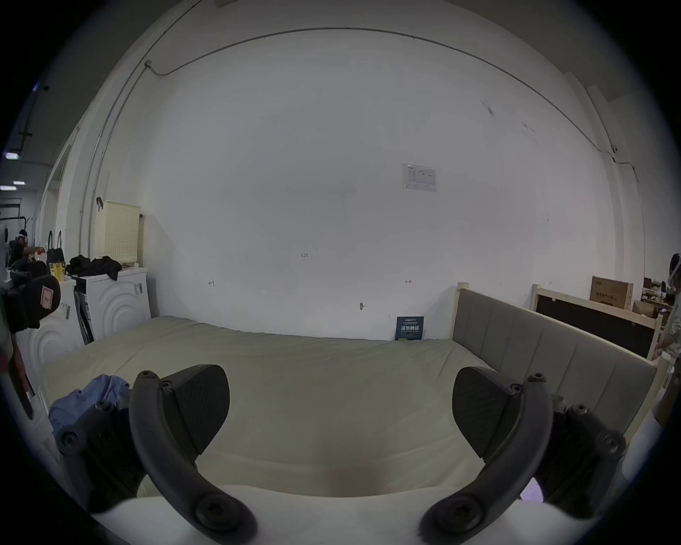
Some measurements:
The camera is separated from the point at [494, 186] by 1.07 metres.
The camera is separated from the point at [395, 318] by 1.17 metres.
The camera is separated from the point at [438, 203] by 1.10 metres.
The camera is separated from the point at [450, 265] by 1.13 metres.
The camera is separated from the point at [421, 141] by 1.06 metres.
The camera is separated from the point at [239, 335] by 1.02 metres.
